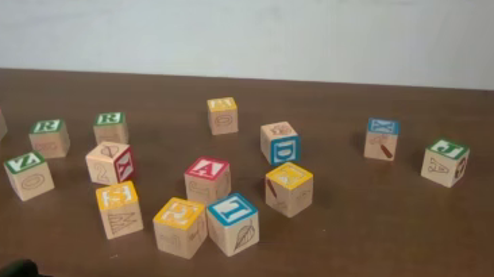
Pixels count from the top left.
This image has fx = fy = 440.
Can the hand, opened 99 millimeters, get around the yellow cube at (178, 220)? yes
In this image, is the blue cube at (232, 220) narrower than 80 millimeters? yes
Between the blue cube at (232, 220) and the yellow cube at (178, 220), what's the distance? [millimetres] 41
